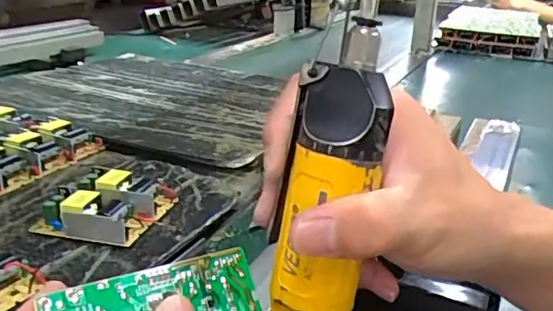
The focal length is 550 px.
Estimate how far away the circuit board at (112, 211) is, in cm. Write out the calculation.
Opposite edges: (28, 230), (177, 194)
Real size: about 12.7 cm
Size in the image = sqrt((177 - 28)^2 + (230 - 194)^2) = 153 px
Distance = focal length * real size / size in the image = 550 * 12.7 / 153 = 45.7 cm
